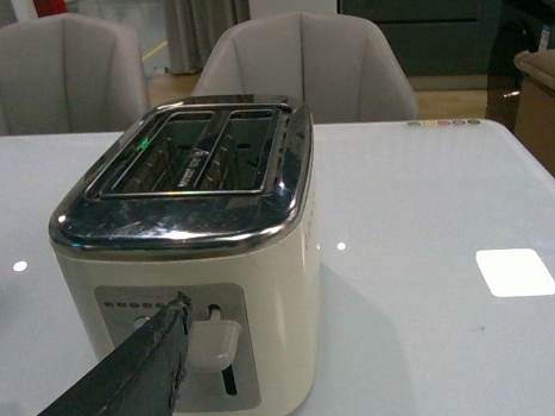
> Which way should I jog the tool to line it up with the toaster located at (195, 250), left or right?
left
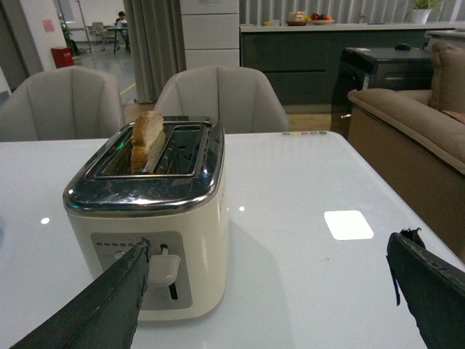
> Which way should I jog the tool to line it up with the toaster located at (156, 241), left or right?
left
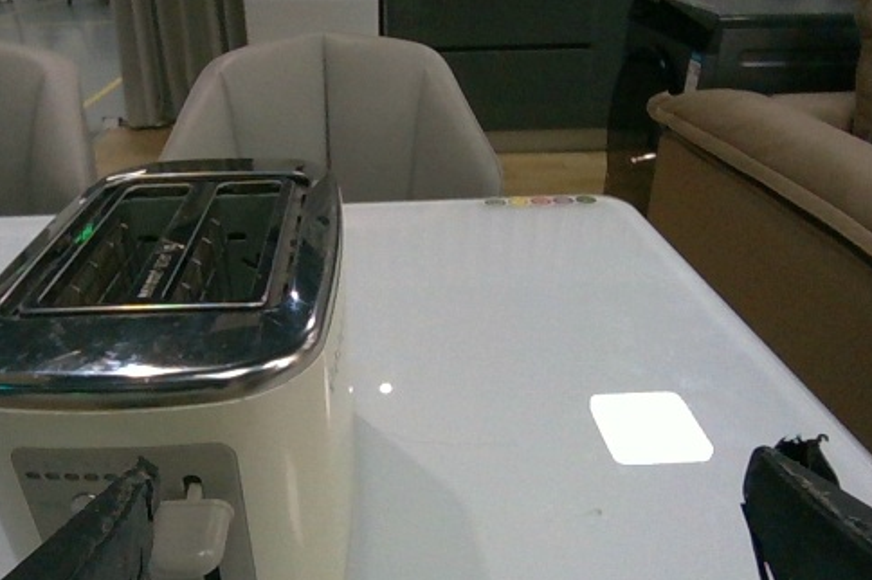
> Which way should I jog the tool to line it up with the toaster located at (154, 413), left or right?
left
